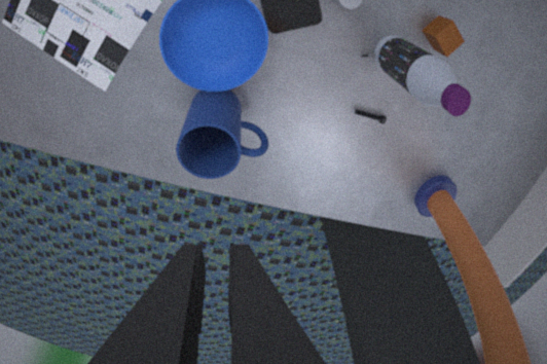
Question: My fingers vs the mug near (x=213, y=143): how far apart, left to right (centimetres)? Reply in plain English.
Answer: The arm's lateral step to align the jaws with the mug near (x=213, y=143) is 2.8 centimetres to the left.

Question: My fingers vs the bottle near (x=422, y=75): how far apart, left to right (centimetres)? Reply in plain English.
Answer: Measured sideways from the fingers, the position of the bottle near (x=422, y=75) is 19.4 centimetres to the right.

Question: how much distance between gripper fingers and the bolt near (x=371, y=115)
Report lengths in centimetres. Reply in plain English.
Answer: Right now, the bolt near (x=371, y=115) is 38.9 centimetres from the gripper tips.

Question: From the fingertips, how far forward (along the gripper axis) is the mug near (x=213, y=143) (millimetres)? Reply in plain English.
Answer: For the fingertips to be even with the mug near (x=213, y=143), the arm must advance 291 millimetres.

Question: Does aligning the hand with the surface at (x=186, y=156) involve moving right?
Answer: No

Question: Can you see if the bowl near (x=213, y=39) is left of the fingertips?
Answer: Yes

